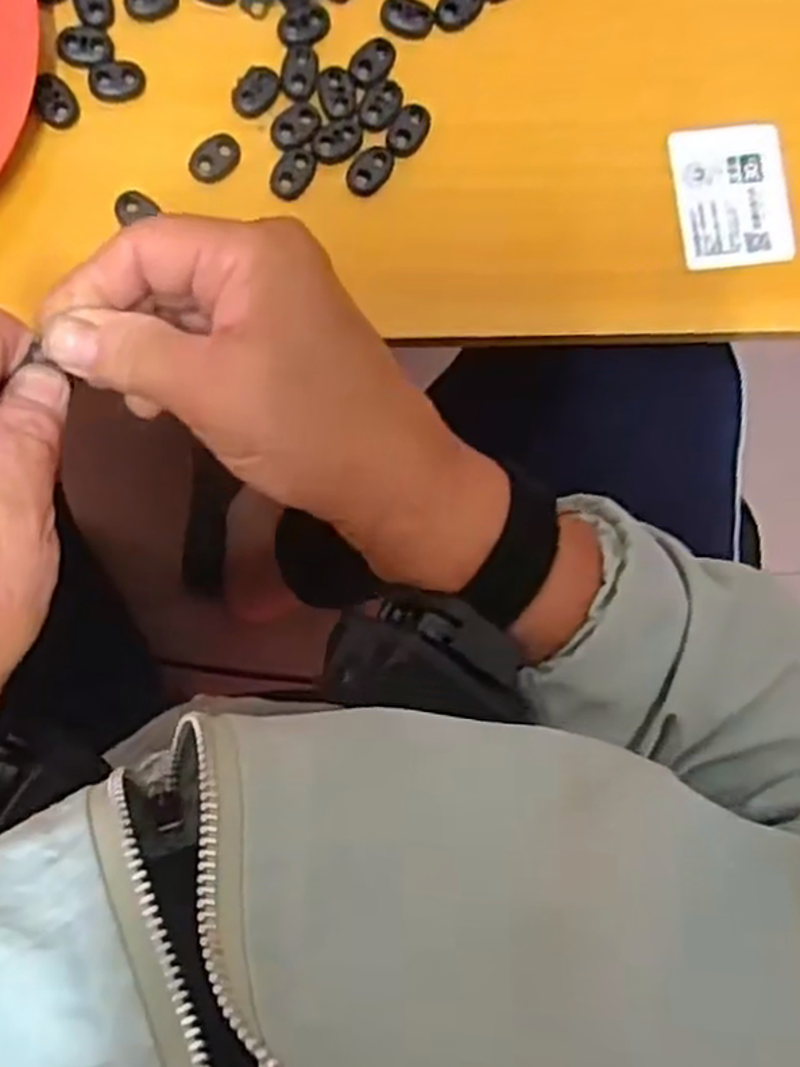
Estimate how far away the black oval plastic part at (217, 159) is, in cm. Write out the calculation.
Opposite edges: (188, 160), (240, 160)
Actual size ≈ 2.1 cm
Size in the image = 240 − 188 = 52 px
Focal length ≈ 920 px
Distance = focal length × actual size ÷ size in the image = 920 × 2.1 ÷ 52 = 37.2 cm
